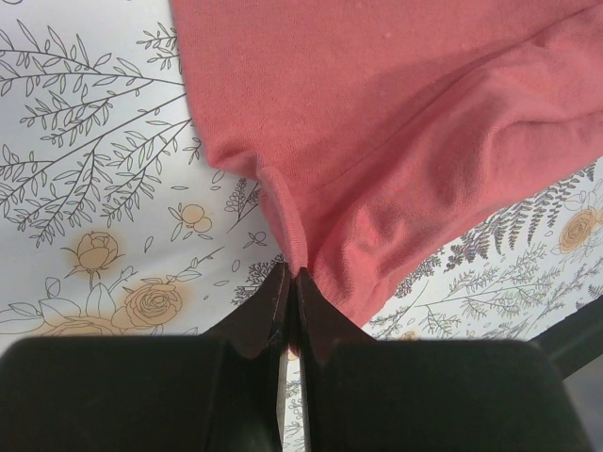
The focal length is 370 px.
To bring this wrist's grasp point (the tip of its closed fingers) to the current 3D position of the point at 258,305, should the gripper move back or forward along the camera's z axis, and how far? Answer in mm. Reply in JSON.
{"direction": "back", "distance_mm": 50}

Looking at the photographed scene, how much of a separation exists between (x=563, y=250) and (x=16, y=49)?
1.239 feet

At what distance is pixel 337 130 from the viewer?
177 mm

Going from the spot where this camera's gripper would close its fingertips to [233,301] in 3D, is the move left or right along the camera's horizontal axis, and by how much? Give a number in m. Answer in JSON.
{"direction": "left", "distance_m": 0.032}

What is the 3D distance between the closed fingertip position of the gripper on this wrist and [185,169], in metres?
0.07

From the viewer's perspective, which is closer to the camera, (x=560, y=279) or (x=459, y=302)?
(x=459, y=302)

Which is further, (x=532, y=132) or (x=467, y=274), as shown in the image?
(x=467, y=274)

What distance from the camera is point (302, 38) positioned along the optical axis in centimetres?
15.4

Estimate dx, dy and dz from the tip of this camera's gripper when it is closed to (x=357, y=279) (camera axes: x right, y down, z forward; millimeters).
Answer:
(32, 6, 27)

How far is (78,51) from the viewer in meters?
0.13

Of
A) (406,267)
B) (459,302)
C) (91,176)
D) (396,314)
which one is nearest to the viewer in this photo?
(91,176)

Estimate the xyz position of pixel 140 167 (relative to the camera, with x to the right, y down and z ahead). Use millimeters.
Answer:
(-64, -26, 153)

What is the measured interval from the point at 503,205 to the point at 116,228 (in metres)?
0.20

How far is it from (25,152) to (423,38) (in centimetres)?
17.5

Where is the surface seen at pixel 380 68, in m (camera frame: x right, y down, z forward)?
(0.040, -0.075, 0.170)

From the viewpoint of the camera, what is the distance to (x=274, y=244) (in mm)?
196

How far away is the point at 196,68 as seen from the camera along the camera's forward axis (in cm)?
14.4

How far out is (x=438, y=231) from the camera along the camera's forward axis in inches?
7.24

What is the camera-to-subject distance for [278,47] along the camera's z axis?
152 millimetres

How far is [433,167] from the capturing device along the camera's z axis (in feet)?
0.59

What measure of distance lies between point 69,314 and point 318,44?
166 mm

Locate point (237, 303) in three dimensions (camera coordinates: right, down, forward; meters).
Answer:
(-0.031, 0.041, 0.204)

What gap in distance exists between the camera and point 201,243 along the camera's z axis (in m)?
0.18

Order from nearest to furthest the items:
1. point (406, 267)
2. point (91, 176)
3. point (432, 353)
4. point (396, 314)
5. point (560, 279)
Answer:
point (432, 353) → point (91, 176) → point (406, 267) → point (396, 314) → point (560, 279)

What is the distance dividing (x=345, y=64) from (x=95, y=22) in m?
0.10

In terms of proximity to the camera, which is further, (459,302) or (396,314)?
(459,302)

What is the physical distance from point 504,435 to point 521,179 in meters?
0.20
